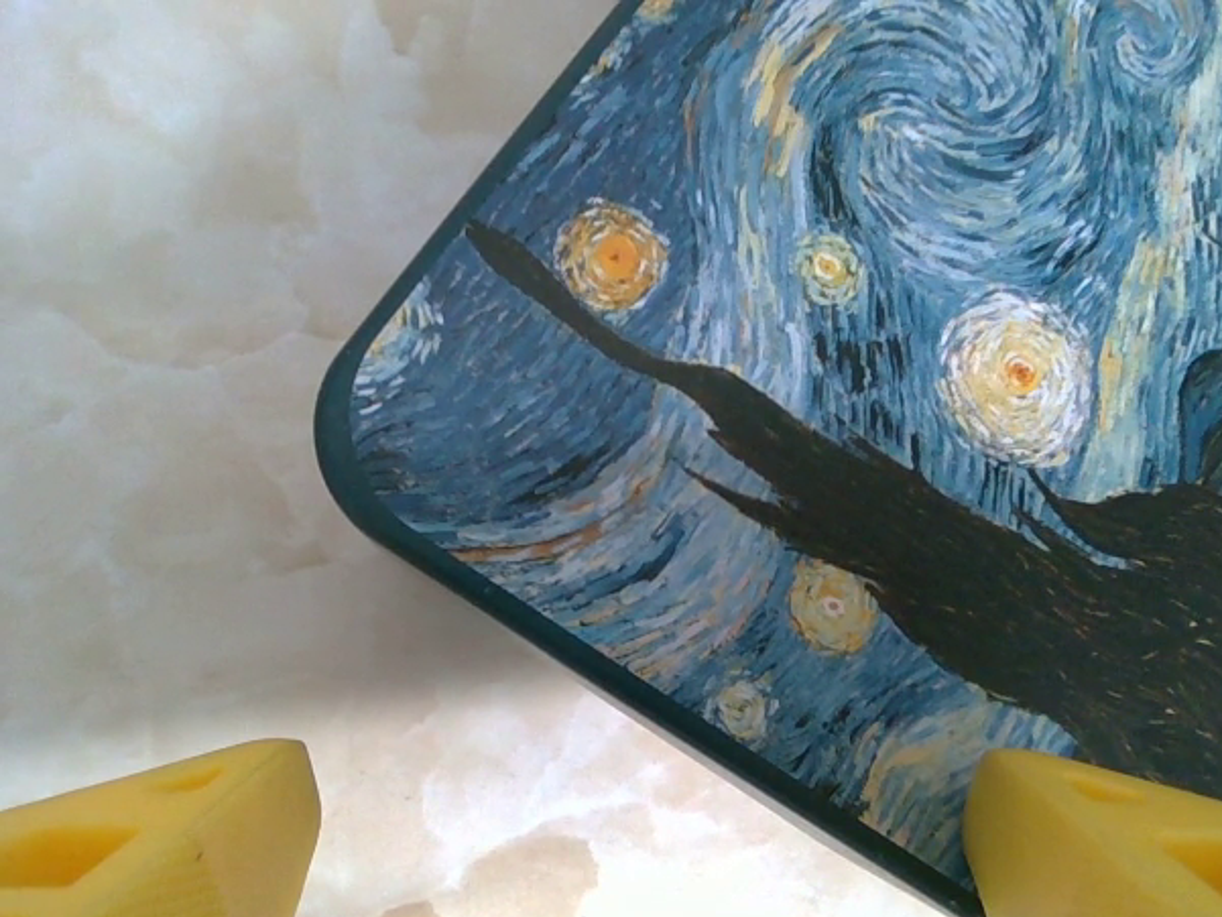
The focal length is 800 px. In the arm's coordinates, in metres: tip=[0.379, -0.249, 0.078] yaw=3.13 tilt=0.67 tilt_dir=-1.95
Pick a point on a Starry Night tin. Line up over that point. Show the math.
Starry Night tin: at (854, 407)
Where the gripper would land: (548, 723)
Gap right in the image ≈ 0.022 m
Gap up in the image ≈ 0.045 m
Image right, in the arm's axes = (cos(yaw), sin(yaw)) = (cos(3.13), sin(3.13)) = (-1.000, 0.012)
Image up, in the arm's axes = (-sin(yaw), cos(yaw)) = (-0.012, -1.000)
Move = gap right × image right + gap up × image up = 0.022 × (-1.000, 0.012) + 0.045 × (-0.012, -1.000) = (-0.023, -0.045) m
Goal = tip + move = (0.379, -0.249) + (-0.023, -0.045) = (0.356, -0.294) m
Length of the move = √((-0.023)² + (-0.045)²) = 0.051 m
Already lined up (within 0.02 m)? 0.051 ≥ 0.02, so no
